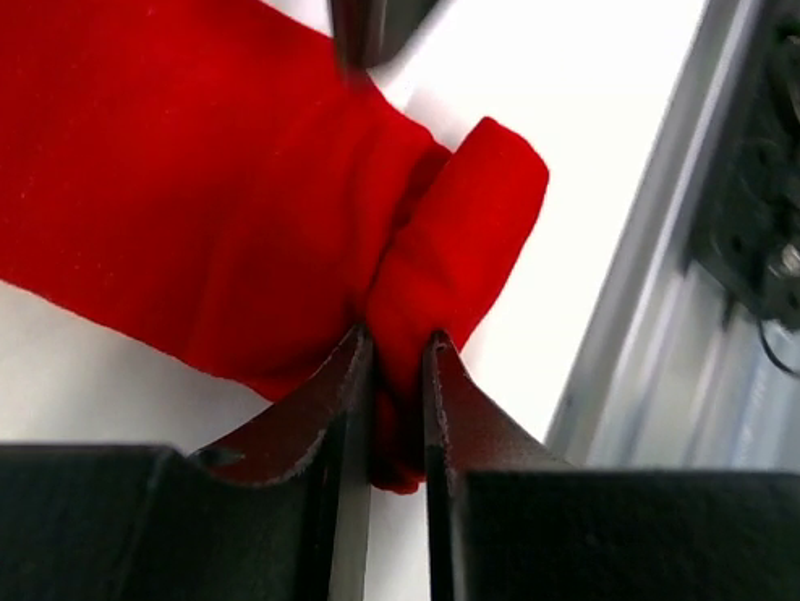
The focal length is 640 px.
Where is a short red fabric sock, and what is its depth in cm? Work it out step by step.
Pixel: (144, 149)
Edge pixels: (92, 319), (255, 0)
Apparent size = √((255 - 92)² + (319 - 0)²) = 358 px
Actual size ≈ 7.9 cm
Distance from the camera = focal length × actual size / apparent size = 640 × 7.9 / 358 = 14.1 cm
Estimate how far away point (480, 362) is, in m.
0.175
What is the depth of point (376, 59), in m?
0.088
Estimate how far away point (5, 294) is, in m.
0.119
